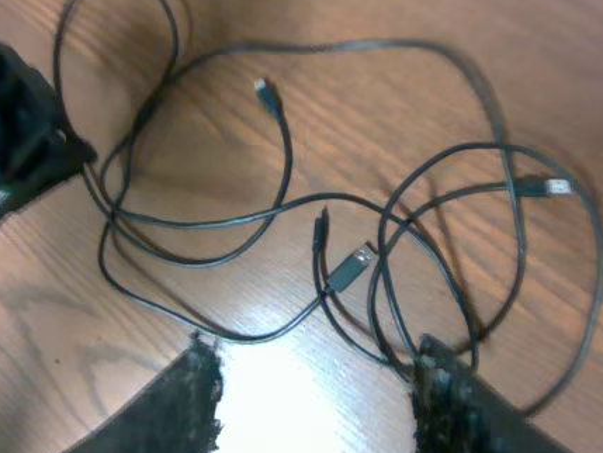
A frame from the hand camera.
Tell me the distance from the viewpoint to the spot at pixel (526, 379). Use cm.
30.5
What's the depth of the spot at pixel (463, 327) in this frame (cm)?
31.8
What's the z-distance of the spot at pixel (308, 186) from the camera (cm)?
35.7
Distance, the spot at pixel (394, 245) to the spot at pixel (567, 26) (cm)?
20.5
